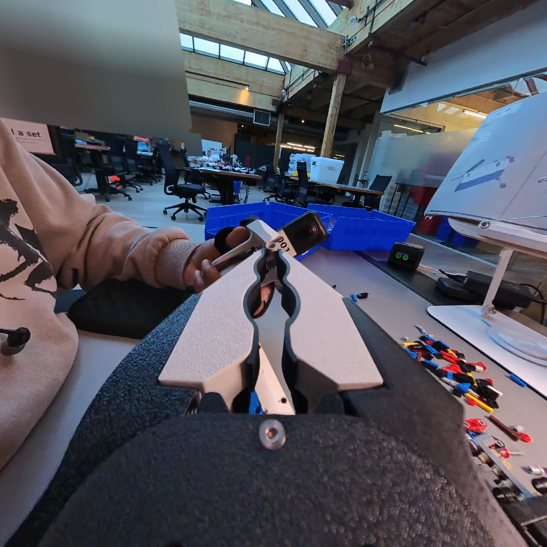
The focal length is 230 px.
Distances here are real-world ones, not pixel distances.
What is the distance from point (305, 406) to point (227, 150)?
17.906 ft

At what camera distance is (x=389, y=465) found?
45mm

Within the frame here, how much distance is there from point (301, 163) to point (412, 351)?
3.611 m

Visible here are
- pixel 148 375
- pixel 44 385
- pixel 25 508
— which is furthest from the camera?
pixel 44 385

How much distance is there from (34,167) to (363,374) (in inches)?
17.62

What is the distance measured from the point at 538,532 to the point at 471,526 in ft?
0.518

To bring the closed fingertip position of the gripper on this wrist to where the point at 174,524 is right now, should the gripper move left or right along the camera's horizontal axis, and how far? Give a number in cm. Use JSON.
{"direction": "left", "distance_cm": 1.7}

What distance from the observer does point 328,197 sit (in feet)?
12.829

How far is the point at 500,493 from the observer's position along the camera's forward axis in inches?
5.20

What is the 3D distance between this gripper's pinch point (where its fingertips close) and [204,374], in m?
0.099

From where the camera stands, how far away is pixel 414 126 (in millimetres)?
4910

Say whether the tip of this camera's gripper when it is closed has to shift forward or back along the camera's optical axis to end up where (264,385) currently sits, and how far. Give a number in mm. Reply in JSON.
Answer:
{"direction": "forward", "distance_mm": 60}

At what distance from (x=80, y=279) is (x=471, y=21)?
6064 mm

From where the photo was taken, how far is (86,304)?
284 millimetres

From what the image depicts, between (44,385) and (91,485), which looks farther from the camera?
(44,385)

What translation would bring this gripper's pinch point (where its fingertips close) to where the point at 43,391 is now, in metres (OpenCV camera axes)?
(-0.191, 0.112, 0.038)

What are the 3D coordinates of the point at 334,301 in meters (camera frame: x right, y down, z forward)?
(0.025, 0.011, 0.092)

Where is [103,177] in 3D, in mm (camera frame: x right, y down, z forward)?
(-2896, -1641, 3917)

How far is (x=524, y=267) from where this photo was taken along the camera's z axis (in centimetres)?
323.8

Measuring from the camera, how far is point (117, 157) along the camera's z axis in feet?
12.949

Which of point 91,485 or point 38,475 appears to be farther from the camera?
point 38,475

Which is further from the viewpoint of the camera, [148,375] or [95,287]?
[95,287]

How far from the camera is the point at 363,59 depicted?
486.6cm

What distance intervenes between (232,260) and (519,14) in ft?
18.152

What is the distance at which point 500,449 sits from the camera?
0.200 m

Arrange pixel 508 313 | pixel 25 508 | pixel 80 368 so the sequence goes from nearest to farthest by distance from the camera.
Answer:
pixel 25 508
pixel 80 368
pixel 508 313

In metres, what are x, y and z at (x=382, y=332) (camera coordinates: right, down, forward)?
(0.038, 0.020, 0.079)
